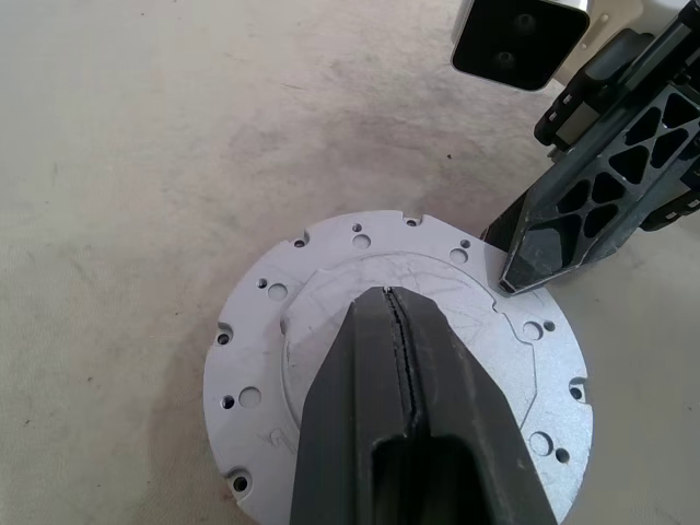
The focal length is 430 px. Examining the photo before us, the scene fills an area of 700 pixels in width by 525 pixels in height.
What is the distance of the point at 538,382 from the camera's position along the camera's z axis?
11.1 centimetres

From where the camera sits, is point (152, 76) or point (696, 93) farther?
point (152, 76)

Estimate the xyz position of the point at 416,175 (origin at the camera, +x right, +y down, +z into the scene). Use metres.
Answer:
(0.028, -0.037, 0.182)

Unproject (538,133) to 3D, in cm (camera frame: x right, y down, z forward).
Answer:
(6.6, -4.6, 15.1)

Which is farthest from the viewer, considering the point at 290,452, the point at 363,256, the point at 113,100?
the point at 113,100

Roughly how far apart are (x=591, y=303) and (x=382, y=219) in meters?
0.076

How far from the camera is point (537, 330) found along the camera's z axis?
12.1 cm

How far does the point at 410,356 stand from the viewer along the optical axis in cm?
6.9

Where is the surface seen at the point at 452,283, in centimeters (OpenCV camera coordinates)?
(3.0, 0.6, 12.5)

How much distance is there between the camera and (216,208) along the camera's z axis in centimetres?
16.4

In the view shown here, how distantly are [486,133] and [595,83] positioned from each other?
7.6cm

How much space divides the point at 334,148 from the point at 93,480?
0.146 metres

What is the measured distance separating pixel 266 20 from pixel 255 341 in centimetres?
20.0

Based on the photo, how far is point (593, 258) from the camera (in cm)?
11.0

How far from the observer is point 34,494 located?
108mm

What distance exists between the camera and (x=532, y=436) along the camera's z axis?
0.338 feet

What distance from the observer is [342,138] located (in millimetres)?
194

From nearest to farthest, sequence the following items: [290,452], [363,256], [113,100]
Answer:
1. [290,452]
2. [363,256]
3. [113,100]

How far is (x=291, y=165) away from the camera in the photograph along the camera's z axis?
18.0cm

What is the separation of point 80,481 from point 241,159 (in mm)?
125

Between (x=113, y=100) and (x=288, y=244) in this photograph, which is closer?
(x=288, y=244)

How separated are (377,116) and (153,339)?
140 mm

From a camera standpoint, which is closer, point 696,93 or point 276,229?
point 696,93
